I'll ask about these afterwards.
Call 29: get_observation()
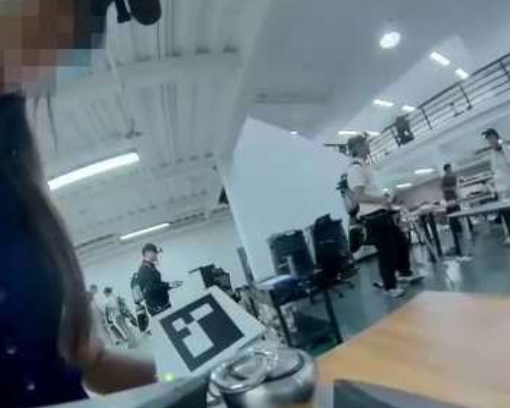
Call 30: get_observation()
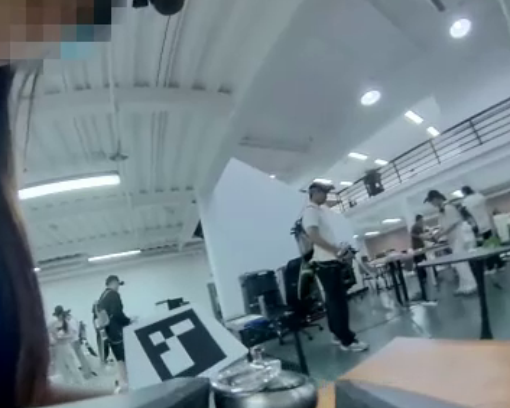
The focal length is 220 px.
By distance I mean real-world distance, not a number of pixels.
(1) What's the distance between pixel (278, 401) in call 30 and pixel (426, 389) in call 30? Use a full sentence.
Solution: The actual distance between pixel (278, 401) in call 30 and pixel (426, 389) in call 30 is close to 0.62 m.
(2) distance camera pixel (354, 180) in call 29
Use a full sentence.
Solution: Pixel (354, 180) in call 29 appears at a camera distance of 1.90 m.
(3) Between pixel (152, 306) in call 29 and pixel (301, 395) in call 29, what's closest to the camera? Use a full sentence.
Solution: Weighing pixel (152, 306) in call 29 against pixel (301, 395) in call 29 for camera distance, the nearer is pixel (301, 395) in call 29.
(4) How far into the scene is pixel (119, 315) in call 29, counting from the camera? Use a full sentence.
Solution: In camera coordinates, pixel (119, 315) in call 29 has a depth of 3.32 m.
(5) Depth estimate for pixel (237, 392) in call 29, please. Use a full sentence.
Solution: The distance from the camera to pixel (237, 392) in call 29 comes out to 0.06 m.
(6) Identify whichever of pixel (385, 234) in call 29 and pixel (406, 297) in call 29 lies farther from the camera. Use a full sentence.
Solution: Of pixel (385, 234) in call 29 and pixel (406, 297) in call 29, the one farther from the camera is pixel (385, 234) in call 29.
